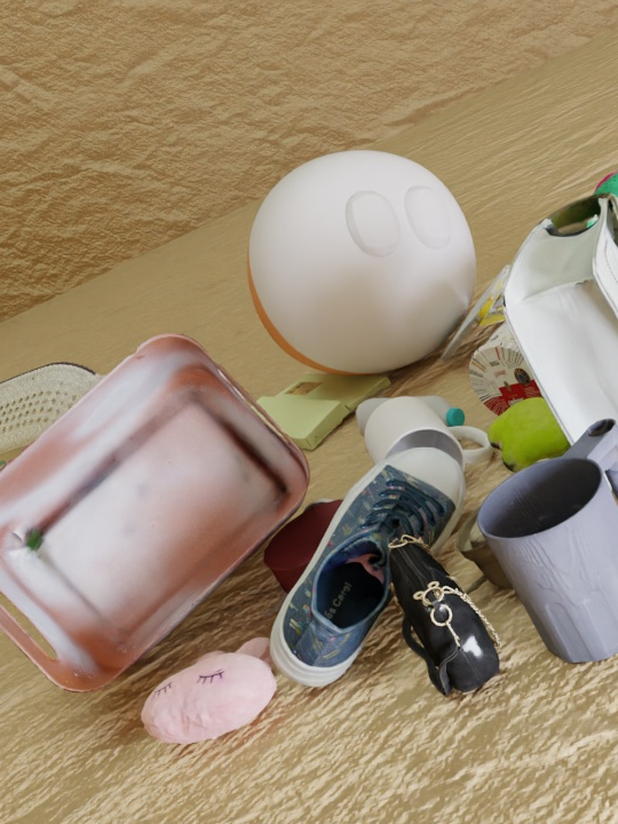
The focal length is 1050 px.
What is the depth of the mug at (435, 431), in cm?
95.2
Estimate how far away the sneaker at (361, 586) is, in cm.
79.8
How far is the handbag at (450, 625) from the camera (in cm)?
70.6
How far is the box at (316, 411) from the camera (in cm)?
125.6
